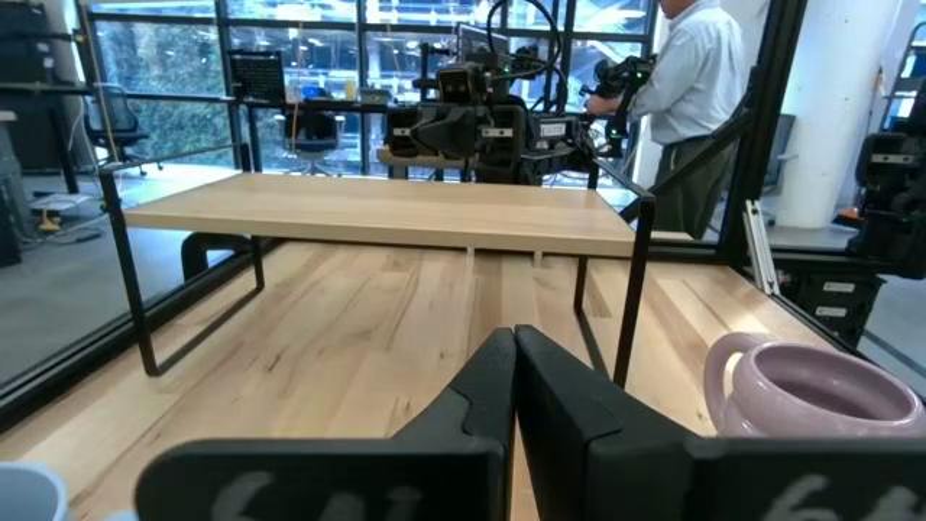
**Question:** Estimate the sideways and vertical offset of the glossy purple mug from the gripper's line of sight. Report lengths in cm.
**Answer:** right 19.5 centimetres / down 10.5 centimetres

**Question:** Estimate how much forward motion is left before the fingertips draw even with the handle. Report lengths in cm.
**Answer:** 19.6 centimetres

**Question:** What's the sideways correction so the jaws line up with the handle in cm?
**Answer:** right 17.6 centimetres

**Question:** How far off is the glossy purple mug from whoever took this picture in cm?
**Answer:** 28.3 centimetres

